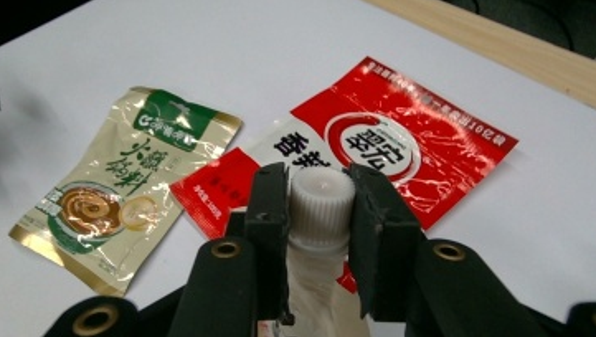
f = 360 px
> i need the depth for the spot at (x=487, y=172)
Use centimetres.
It's about 27.5 cm away.
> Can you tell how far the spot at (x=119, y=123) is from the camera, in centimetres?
It's 33.8 cm away.
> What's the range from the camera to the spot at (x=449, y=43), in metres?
0.372 m from the camera.
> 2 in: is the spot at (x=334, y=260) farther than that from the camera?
Yes.
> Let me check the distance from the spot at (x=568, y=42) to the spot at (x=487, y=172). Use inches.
My estimate is 55.7 in.
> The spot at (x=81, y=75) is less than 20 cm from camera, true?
No.
